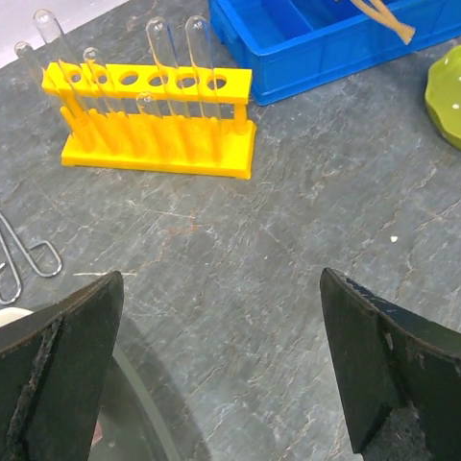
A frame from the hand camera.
Given that the blue bin @ (299, 45) won't move, must the yellow rack @ (115, 139) go left or right to reach it? Answer: right
The yellow rack @ (115, 139) remains still. In the picture, must the blue bin @ (299, 45) travel down or up to get to it? Answer: down
